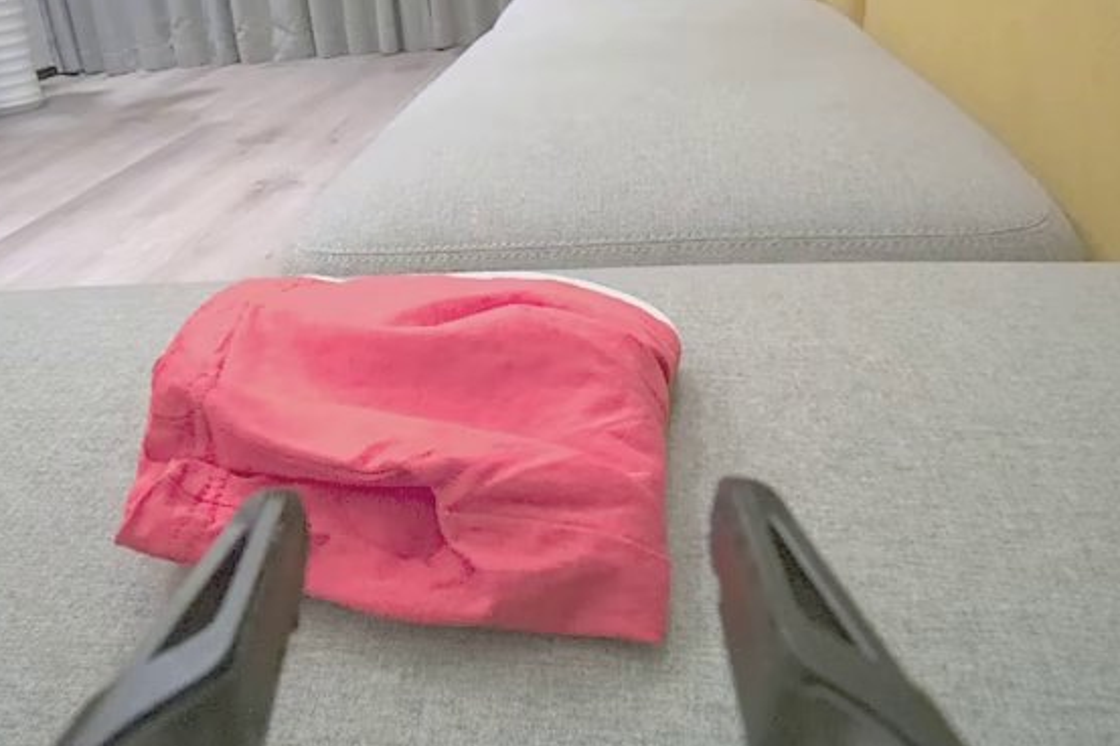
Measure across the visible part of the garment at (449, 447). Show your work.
True size ~ 14.0 cm
Edge pixels: (148, 422), (664, 465)
Size in pixels = sqrt((664 - 148)**2 + (465 - 422)**2) = 518 px
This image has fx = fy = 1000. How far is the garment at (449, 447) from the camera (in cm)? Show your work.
Distance from the camera = focal length * true size / size in pixels = 1000 * 14.0 / 518 = 27.0 cm
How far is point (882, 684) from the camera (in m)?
0.079
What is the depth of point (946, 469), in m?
0.294
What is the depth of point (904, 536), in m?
0.270
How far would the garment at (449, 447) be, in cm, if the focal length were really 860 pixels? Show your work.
Distance from the camera = focal length * true size / size in pixels = 860 * 14.0 / 518 = 23.2 cm
